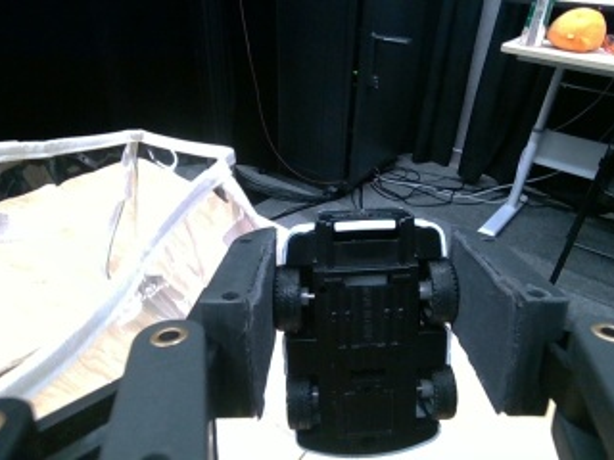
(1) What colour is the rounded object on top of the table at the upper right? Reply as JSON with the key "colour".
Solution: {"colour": "orange"}
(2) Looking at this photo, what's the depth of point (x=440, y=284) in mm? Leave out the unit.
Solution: 93
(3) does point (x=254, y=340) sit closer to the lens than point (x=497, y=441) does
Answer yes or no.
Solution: Yes
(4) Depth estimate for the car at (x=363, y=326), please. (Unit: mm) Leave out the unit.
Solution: 94
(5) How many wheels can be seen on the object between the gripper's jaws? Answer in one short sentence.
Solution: There are four wheels visible.
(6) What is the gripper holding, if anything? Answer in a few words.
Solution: A toy car, underside showing
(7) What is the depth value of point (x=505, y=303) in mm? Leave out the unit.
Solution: 73
